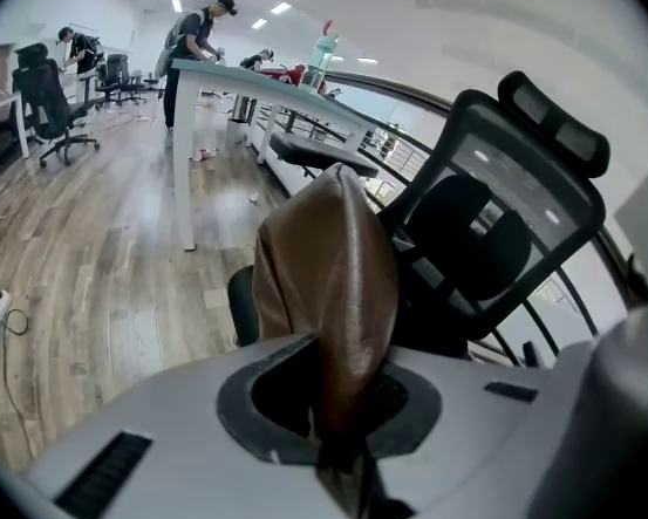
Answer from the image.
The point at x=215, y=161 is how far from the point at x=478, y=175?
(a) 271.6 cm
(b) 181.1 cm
b
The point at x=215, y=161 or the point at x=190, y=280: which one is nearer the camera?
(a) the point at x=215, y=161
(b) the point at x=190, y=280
b
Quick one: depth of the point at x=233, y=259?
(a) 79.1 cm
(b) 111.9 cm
a
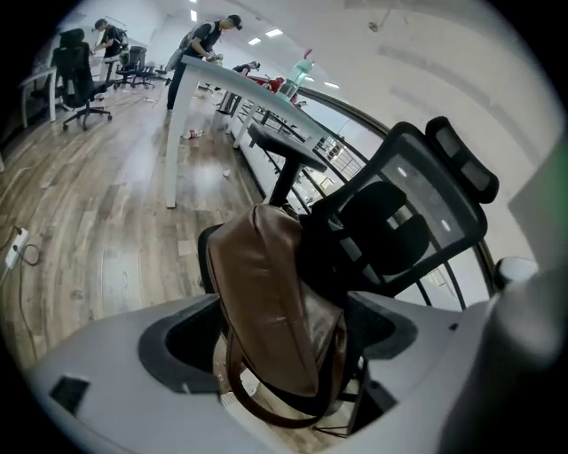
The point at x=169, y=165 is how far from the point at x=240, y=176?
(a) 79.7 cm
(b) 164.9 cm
a
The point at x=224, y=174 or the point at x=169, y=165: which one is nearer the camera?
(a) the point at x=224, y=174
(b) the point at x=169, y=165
b
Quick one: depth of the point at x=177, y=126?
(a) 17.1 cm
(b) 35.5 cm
b
